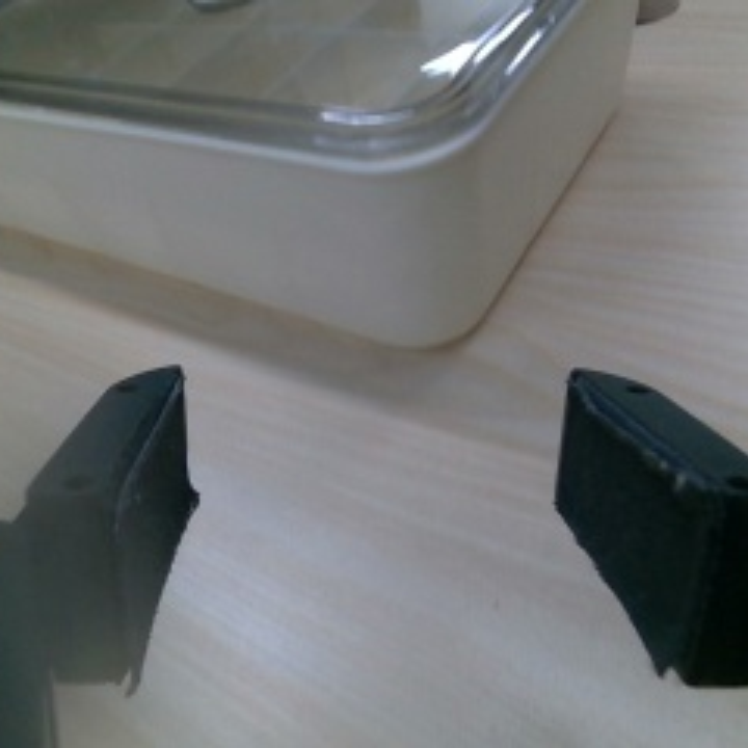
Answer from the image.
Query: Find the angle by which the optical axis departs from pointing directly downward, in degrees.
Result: 42
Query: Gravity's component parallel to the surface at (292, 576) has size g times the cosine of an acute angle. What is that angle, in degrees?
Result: 90
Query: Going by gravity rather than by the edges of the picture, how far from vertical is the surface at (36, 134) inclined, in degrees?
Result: 4
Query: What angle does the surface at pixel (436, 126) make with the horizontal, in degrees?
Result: 26
